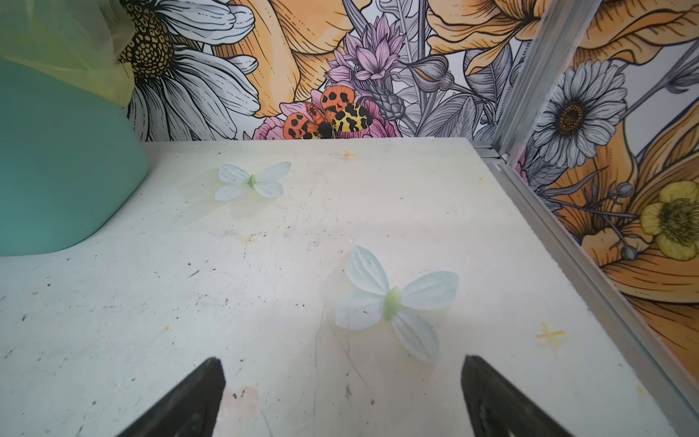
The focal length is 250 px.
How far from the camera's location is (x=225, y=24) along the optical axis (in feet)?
1.072

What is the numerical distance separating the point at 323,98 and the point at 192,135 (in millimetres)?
239

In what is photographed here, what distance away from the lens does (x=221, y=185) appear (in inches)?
12.98

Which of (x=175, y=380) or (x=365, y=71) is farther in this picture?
(x=365, y=71)

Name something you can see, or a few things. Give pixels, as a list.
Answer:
- metal rail (567, 246)

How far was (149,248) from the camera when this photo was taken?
0.842 ft

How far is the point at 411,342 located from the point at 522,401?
125mm

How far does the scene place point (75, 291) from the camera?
0.224 meters

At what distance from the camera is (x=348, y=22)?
0.327m

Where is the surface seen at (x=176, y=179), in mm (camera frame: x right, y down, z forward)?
(-230, -67, 340)

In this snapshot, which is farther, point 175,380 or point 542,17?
point 542,17

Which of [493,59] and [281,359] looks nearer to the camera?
[281,359]

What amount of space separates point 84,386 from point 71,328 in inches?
2.25

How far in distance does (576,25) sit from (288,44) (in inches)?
14.56

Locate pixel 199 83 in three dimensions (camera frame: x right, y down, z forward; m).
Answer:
(-0.218, -0.211, 0.373)

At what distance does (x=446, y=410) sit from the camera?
161 millimetres

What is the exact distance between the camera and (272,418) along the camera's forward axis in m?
0.159

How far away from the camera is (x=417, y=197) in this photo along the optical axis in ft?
1.006
